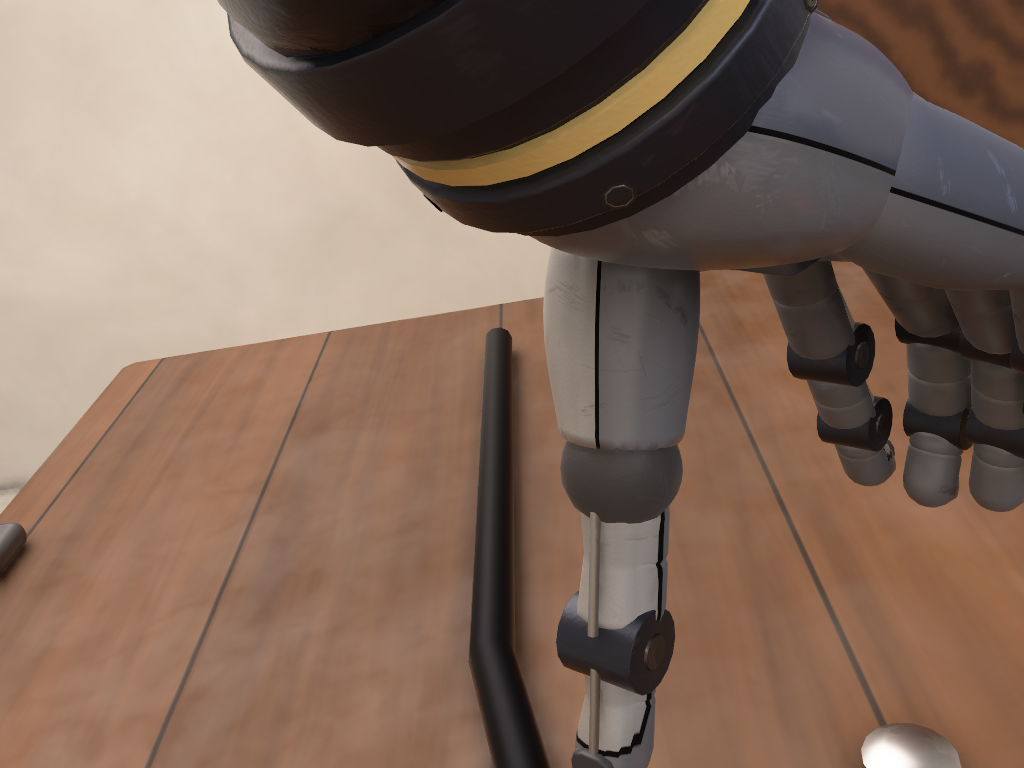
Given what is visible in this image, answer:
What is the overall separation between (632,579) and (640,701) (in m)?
0.026

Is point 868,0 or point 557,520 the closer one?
point 557,520

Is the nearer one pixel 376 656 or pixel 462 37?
pixel 462 37

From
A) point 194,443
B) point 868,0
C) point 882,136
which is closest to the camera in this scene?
point 882,136

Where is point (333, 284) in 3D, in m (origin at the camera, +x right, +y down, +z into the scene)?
(-0.396, -0.221, 2.155)

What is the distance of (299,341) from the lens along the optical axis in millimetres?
719

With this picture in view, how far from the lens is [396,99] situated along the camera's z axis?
0.312 ft

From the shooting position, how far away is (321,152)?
6.649ft

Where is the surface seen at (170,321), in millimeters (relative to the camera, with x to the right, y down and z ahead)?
(-771, -141, 2193)

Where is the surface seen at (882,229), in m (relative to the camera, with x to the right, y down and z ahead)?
(0.049, -0.020, 0.129)

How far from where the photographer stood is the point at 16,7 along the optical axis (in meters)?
1.900

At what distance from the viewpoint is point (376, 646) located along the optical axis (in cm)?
39.7

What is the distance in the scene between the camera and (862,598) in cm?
37.4

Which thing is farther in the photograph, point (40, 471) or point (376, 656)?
point (40, 471)

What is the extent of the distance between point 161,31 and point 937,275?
2049 mm

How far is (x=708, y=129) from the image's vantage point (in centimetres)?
10.5

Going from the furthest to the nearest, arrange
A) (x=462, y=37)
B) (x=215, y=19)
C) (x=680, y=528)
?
(x=215, y=19)
(x=680, y=528)
(x=462, y=37)

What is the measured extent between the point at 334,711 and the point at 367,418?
0.242 m

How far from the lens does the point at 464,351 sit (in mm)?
651

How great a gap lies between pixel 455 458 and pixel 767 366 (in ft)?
0.615

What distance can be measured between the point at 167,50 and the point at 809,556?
188.5 cm

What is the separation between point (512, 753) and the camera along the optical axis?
31.2 centimetres

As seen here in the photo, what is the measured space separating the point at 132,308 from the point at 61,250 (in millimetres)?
189
